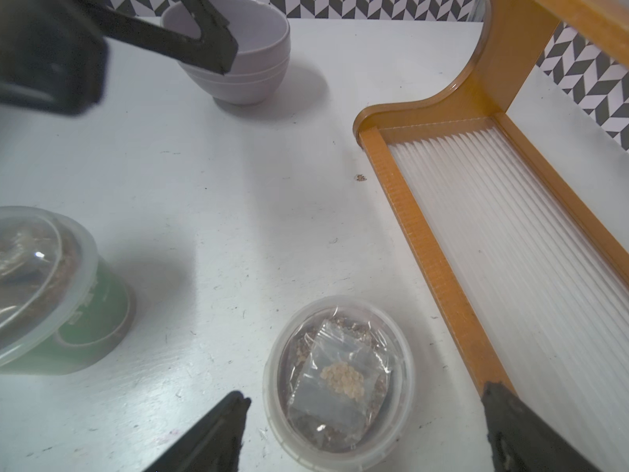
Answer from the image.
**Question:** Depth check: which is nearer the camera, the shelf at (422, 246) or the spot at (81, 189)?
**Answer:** Closer: the shelf at (422, 246)

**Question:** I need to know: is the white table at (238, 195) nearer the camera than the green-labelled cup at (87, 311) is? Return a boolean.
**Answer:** False

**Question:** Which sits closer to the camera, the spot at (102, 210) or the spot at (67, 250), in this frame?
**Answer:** The spot at (67, 250) is in front.

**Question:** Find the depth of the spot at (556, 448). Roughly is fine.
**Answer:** Around 6 centimeters.

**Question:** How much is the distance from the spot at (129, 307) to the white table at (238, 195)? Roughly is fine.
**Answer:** They're about 11 centimeters apart.

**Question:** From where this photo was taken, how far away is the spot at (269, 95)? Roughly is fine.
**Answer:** Looks like 30 centimeters.

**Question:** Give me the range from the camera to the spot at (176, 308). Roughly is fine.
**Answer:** Roughly 20 centimeters.

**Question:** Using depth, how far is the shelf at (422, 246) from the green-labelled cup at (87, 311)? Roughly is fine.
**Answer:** I'd say 22 centimeters.

